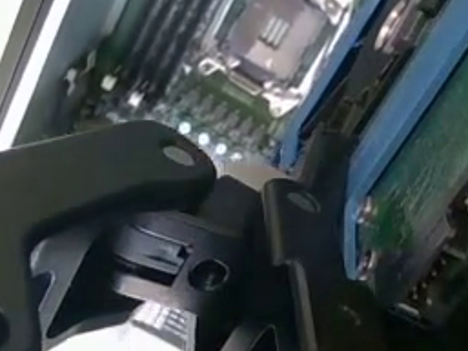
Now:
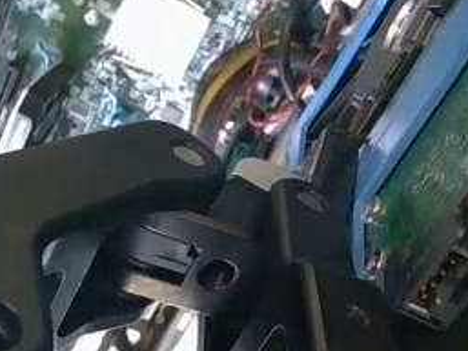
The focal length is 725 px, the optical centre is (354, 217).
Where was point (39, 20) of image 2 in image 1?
hidden
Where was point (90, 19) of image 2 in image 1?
hidden
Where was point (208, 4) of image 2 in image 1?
out of view
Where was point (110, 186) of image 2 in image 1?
on the gripper
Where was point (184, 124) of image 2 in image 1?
out of view
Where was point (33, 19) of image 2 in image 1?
hidden
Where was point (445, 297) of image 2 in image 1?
moved
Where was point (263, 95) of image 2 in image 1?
out of view
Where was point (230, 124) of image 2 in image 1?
out of view
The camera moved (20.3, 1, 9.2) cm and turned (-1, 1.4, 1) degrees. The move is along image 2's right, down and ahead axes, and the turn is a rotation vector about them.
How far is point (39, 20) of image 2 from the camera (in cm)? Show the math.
In image 1: hidden, so can't triangulate
Depth by eye: about 40.5 cm
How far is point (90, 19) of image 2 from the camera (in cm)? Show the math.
In image 1: hidden, so can't triangulate
Depth by eye: about 40.2 cm
